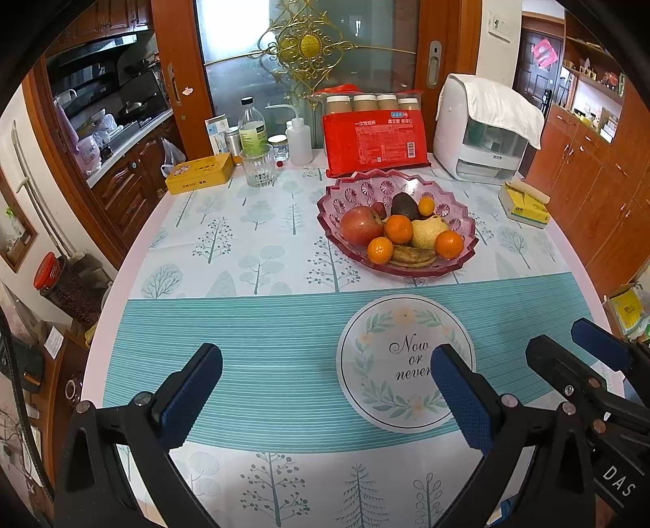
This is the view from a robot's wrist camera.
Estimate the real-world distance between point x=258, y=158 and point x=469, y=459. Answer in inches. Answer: 26.5
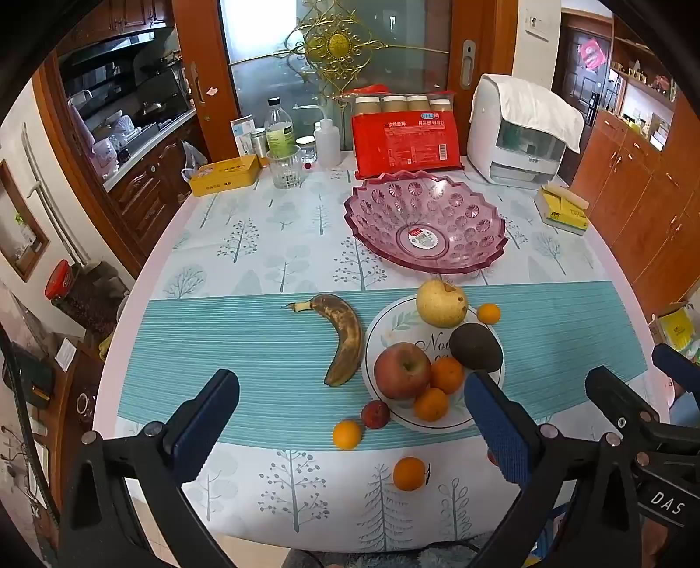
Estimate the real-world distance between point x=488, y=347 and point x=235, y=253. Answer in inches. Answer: 17.7
